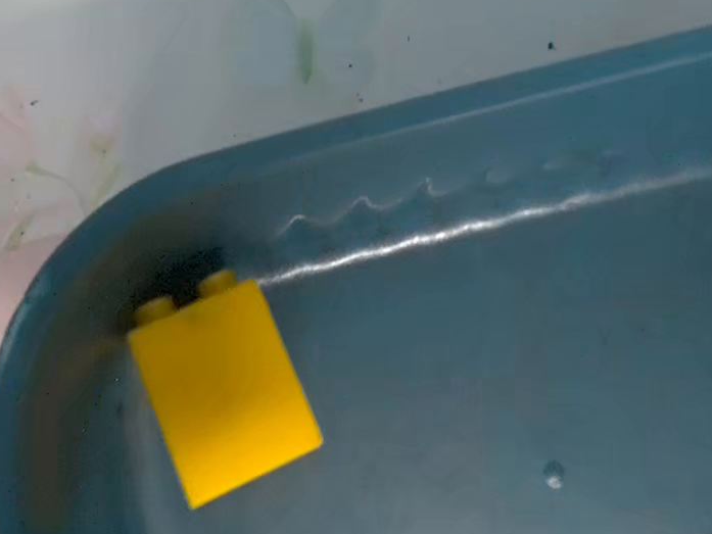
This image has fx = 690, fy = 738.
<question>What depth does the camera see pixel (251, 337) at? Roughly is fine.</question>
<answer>That's 0.15 m.</answer>
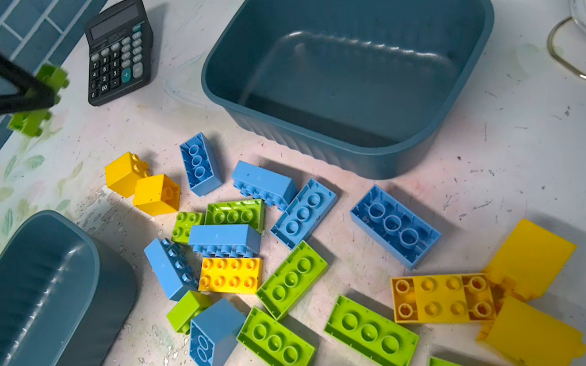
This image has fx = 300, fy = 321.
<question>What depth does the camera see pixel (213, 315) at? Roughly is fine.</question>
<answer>That's 0.24 m.</answer>
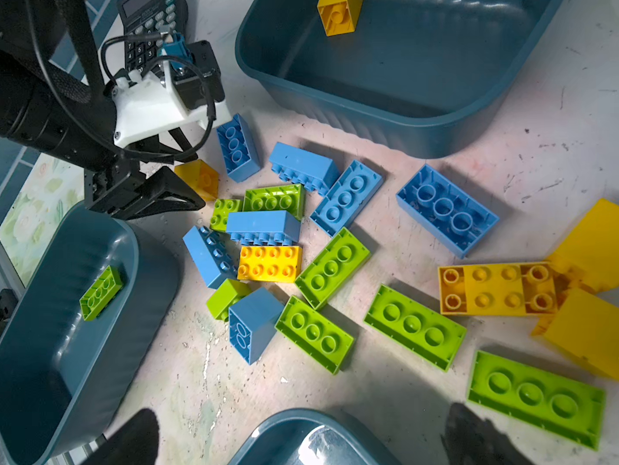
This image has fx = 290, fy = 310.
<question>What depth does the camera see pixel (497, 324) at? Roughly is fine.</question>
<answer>That's 0.20 m.</answer>
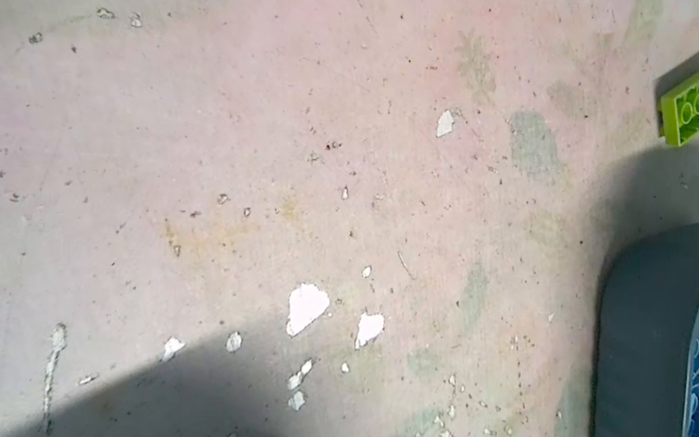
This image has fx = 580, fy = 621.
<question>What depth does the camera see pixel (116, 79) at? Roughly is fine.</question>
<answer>That's 0.19 m.</answer>
